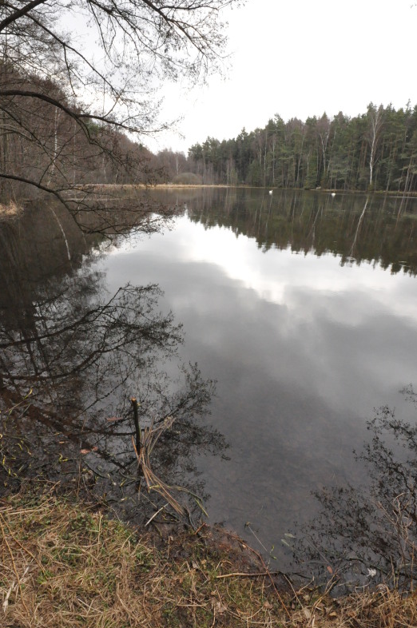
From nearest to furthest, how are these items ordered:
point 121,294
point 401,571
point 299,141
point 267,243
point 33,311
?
point 401,571 → point 33,311 → point 121,294 → point 267,243 → point 299,141

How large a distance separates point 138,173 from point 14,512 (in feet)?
18.9

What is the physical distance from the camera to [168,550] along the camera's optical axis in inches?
106

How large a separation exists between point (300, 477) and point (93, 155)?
6135mm

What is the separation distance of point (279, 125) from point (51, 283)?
3167 inches

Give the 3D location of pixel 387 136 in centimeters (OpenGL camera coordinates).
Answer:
(3078, 3078, -5448)

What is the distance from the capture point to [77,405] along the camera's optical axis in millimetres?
4569

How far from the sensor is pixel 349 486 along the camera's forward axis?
11.7 feet

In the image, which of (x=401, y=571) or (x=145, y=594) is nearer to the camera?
(x=145, y=594)

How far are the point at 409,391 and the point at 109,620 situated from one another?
5241mm

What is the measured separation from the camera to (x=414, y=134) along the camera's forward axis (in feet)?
167

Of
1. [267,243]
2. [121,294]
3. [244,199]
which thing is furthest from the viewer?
[244,199]

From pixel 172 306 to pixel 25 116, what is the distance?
5.56m

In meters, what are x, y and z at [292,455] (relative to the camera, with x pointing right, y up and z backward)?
(1.02, -1.73, -3.93)

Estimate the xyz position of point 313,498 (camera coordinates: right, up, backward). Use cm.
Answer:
(110, -194, -343)

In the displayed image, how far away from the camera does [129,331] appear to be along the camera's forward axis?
707cm

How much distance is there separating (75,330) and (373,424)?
19.7ft

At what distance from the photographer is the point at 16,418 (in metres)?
4.20

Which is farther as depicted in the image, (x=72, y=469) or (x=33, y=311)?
(x=33, y=311)

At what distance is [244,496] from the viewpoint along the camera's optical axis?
3.39 m

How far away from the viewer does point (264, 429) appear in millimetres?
4358

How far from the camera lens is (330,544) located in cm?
301

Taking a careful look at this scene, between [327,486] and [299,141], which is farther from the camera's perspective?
[299,141]
